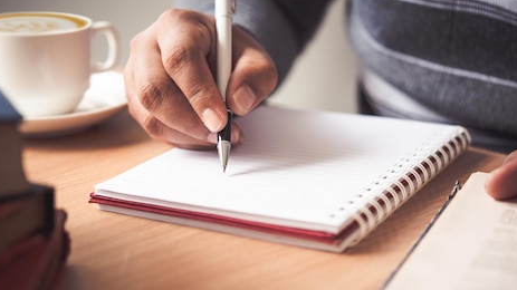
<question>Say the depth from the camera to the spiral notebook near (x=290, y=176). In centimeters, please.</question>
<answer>Depth: 68.1 cm.</answer>
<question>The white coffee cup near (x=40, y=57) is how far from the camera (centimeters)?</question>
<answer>76.1 cm.</answer>
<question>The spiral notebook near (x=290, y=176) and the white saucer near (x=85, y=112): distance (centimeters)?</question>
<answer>They're about 19.4 cm apart.</answer>
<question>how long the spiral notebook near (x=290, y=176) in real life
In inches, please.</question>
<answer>It comes to about 9.1 in.</answer>
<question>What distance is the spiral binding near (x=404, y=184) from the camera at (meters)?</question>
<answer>Estimated at 0.672 m.</answer>
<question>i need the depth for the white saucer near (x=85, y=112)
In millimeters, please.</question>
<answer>It's 802 mm away.</answer>
